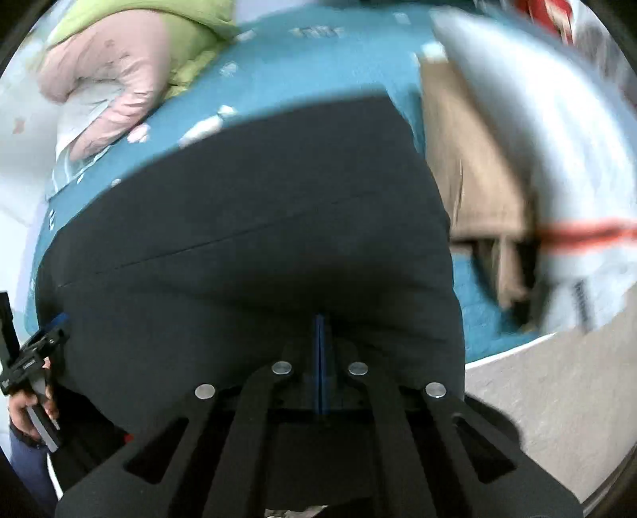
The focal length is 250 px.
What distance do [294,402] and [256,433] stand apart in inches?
0.73

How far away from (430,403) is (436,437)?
0.039 ft

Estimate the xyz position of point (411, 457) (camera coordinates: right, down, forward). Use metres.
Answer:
(0.023, 0.048, 0.041)

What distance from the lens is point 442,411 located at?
0.182 feet

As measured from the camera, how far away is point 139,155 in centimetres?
38.2

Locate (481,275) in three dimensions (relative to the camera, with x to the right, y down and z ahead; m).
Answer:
(0.151, 0.013, 0.185)

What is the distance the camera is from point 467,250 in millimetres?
189

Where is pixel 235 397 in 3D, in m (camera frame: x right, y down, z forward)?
(-0.026, 0.044, 0.067)

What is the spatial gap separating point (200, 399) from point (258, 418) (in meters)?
0.020

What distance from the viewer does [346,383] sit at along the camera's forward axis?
0.074 m

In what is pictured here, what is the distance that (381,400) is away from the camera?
0.203 ft

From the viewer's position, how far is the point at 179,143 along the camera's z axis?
35.2cm

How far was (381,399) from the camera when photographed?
0.062m

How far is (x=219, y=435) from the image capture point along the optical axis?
0.055 meters

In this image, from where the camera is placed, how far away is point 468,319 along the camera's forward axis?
187 mm
